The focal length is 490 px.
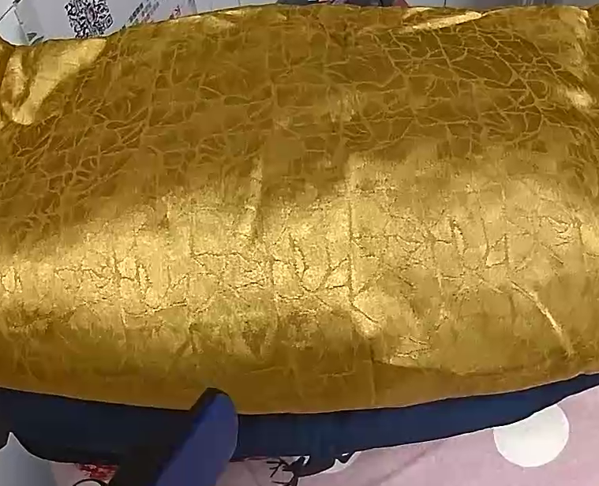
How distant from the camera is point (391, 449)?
40.3 cm

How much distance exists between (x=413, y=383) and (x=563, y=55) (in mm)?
221

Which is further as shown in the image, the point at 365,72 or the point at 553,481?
the point at 553,481

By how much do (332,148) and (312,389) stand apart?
0.359 ft

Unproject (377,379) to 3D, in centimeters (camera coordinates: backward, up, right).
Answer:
(-20.5, -6.0, 3.3)

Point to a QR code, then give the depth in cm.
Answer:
[89,8], 76.5 cm

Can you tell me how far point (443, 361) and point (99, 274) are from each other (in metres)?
0.160

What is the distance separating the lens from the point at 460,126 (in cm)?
22.1

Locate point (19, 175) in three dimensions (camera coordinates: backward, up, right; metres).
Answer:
(-0.242, 0.037, -0.164)

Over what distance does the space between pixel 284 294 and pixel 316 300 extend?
0.045 feet

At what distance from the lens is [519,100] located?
0.230 metres

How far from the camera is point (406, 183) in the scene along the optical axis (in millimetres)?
209

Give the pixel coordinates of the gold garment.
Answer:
(320, 212)

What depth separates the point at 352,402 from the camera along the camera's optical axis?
0.701 ft

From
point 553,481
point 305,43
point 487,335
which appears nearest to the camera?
point 487,335

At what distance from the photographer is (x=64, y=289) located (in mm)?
209

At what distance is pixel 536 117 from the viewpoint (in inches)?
8.78

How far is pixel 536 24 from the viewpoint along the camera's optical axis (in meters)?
0.273
